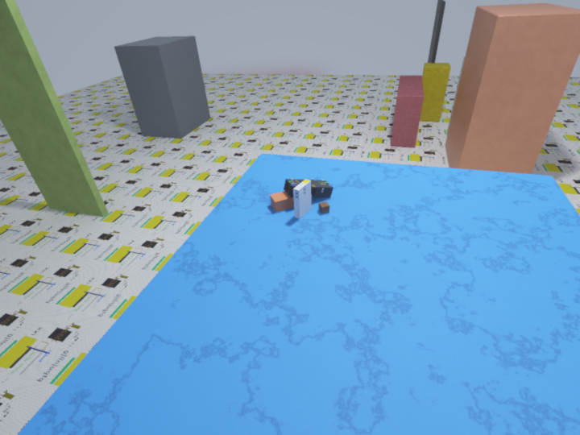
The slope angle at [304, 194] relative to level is 90 deg.
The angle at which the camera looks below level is 35 deg.
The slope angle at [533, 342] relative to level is 0 deg.
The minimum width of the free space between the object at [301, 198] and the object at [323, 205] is 0.8 in.
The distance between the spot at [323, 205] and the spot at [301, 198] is 2.6 in.
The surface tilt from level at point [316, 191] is 88 deg.
